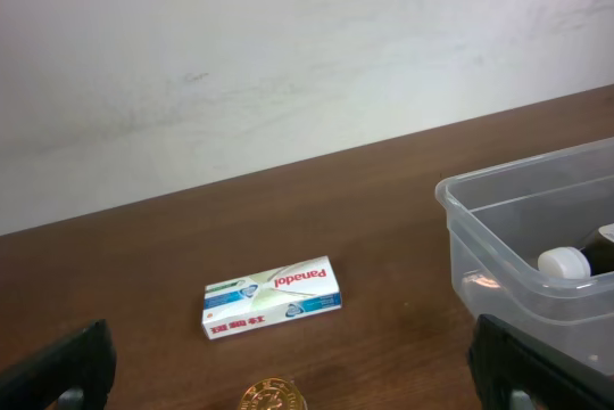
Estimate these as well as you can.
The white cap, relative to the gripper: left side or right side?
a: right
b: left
a

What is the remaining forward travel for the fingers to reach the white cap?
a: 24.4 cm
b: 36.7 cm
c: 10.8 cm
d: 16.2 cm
d

